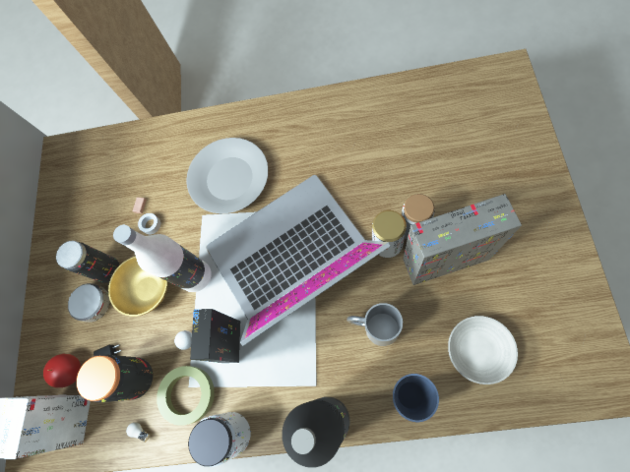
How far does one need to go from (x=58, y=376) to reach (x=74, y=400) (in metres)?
0.062

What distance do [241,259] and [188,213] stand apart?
0.625 ft

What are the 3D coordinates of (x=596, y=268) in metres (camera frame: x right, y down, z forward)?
(0.572, 0.067, 0.869)

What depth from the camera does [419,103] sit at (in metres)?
1.047

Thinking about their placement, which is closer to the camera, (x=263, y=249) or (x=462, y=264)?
(x=462, y=264)

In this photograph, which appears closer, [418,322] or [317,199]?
[418,322]

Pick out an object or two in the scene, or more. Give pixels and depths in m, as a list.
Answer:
- jar (114, 378): 0.790 m
- cup (415, 397): 0.834 m

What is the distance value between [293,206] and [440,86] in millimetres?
475

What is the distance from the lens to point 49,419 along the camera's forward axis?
31.69 inches

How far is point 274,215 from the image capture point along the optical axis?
0.987 m

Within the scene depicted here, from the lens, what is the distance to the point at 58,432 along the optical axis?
2.712 feet

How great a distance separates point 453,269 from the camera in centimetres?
88.1

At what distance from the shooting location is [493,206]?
28.11 inches

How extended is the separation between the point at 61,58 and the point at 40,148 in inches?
53.90

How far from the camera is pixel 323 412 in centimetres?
62.2

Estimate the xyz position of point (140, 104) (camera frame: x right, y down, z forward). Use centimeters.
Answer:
(-65.0, -48.9, 158.8)

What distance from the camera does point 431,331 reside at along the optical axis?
34.37 inches

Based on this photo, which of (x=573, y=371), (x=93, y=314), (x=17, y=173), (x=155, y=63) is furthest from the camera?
(x=155, y=63)
